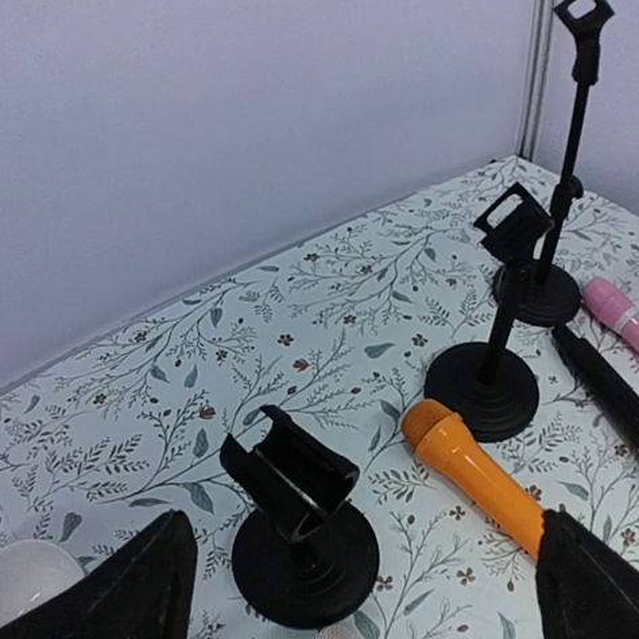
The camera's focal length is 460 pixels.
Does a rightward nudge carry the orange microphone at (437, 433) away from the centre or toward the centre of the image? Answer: away from the centre
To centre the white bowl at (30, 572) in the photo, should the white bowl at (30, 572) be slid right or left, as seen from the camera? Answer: right
